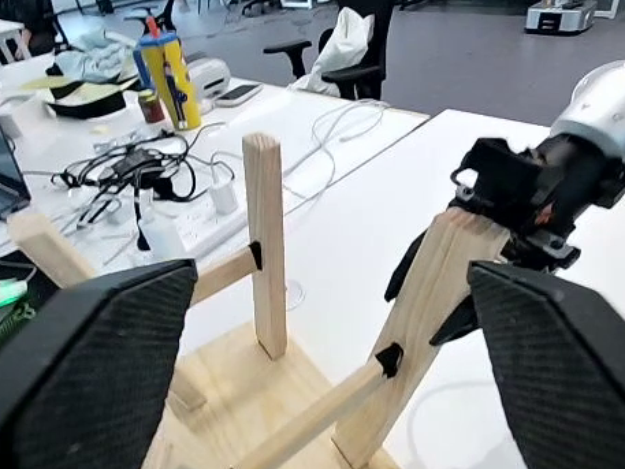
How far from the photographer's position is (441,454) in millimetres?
343

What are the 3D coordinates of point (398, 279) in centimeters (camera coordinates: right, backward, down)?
(5.5, -26.1, 2.9)

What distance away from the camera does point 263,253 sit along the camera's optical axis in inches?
13.41

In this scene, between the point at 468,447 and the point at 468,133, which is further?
the point at 468,133

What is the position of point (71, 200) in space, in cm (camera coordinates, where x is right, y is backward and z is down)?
(-45.2, -79.9, -6.4)

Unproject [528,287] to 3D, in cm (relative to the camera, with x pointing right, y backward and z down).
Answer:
(3.9, -7.2, 1.0)

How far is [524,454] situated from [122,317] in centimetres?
7.5

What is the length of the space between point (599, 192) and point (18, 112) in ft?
4.415

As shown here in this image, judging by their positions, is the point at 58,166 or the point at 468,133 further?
the point at 58,166

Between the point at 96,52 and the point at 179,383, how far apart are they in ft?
4.854

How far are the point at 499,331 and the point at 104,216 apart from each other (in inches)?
30.14

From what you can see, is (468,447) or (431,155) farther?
(431,155)

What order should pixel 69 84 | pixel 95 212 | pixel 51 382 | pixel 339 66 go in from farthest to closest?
1. pixel 339 66
2. pixel 69 84
3. pixel 95 212
4. pixel 51 382

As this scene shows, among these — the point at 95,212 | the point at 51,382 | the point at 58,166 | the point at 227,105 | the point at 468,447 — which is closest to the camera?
the point at 51,382

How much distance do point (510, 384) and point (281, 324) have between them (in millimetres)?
335

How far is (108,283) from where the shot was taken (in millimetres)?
73

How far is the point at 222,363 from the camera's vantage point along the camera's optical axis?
1.425 ft

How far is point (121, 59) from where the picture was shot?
1.449m

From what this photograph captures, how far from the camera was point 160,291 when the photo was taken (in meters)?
0.084

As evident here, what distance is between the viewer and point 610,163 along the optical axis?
0.236m

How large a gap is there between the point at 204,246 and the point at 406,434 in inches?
15.14

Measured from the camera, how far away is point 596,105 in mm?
237

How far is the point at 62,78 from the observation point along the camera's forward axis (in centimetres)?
138.6
